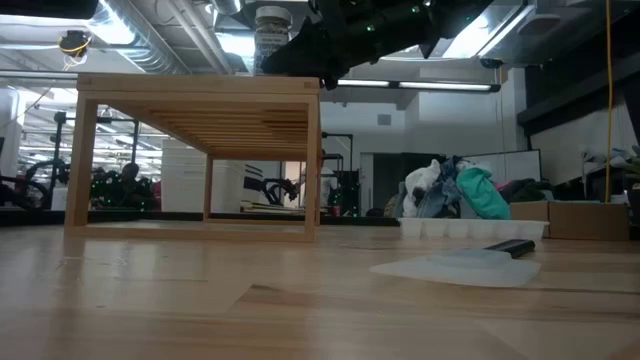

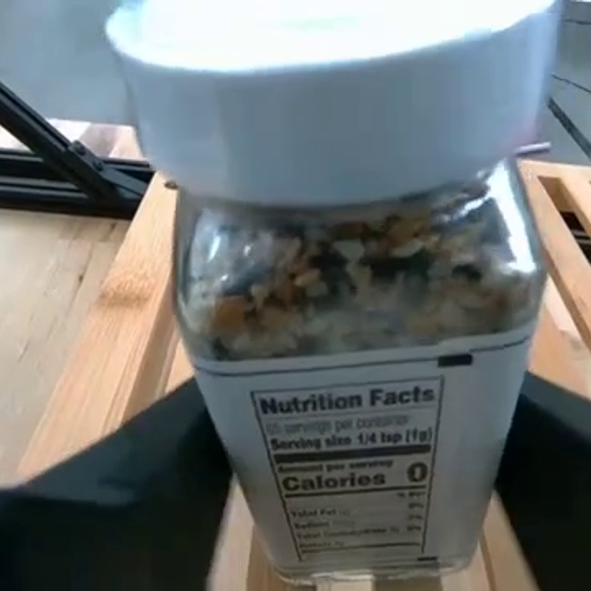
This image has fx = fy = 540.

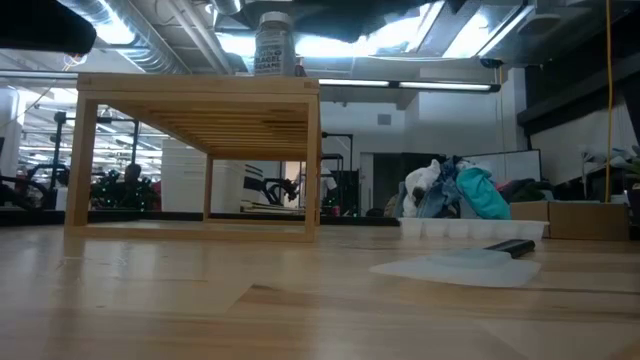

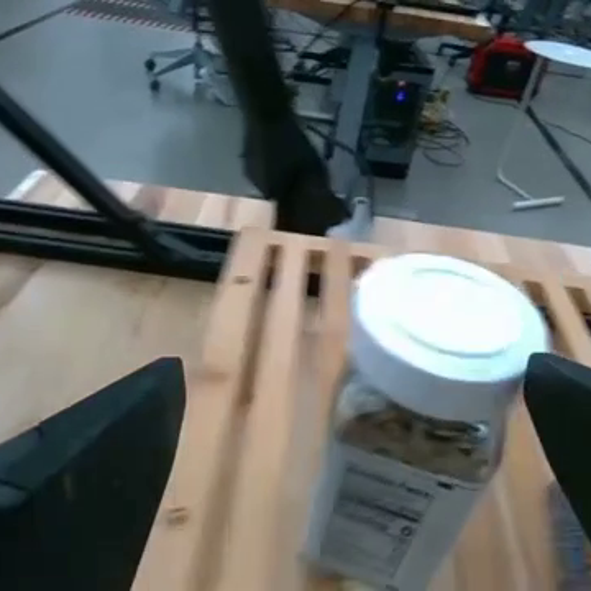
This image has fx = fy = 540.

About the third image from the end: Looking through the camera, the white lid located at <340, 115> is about 0.045 meters away.
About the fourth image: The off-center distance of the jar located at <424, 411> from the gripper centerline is 0.014 meters to the right.
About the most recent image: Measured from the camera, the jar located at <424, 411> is 0.112 meters away.
